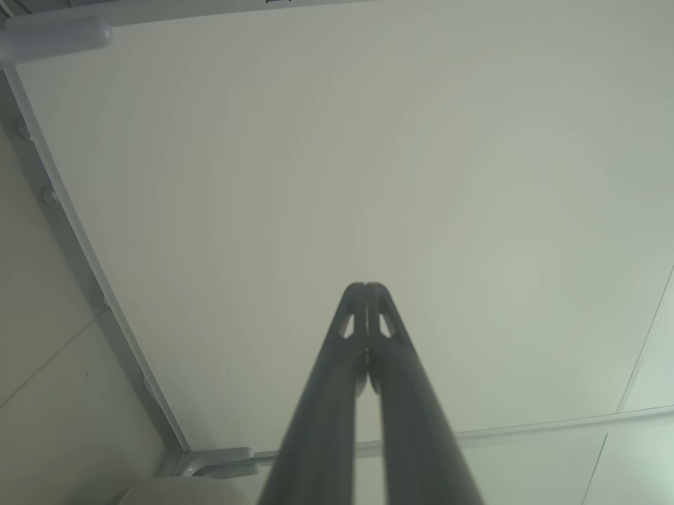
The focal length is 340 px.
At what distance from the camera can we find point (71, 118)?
0.583 m

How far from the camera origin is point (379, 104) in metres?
0.556

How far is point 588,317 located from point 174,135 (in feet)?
2.937

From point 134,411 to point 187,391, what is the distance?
14.4 cm

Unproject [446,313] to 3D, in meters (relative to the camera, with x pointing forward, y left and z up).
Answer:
(0.719, -0.237, -0.131)

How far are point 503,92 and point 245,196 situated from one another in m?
0.467

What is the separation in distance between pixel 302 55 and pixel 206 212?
31.1 cm

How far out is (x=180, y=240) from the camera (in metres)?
0.668

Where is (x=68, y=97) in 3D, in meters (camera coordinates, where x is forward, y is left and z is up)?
(0.570, 0.420, 0.244)

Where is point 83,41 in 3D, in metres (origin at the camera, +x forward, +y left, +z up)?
(0.532, 0.371, 0.310)

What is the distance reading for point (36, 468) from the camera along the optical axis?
58.0cm

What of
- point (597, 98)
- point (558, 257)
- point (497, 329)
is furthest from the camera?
point (497, 329)

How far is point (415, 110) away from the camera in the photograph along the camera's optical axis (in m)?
0.556

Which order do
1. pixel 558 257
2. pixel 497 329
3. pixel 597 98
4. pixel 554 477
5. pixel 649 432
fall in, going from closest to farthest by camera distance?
pixel 597 98, pixel 558 257, pixel 497 329, pixel 649 432, pixel 554 477

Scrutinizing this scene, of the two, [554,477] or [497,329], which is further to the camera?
[554,477]

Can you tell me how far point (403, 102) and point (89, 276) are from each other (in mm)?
733

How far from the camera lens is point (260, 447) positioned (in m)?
0.927

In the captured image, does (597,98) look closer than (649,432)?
Yes

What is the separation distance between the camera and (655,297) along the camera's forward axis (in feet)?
2.201

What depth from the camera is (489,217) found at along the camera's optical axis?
624 mm

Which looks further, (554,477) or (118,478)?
(554,477)

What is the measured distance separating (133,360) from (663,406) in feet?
4.620

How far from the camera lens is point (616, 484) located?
94.8 centimetres
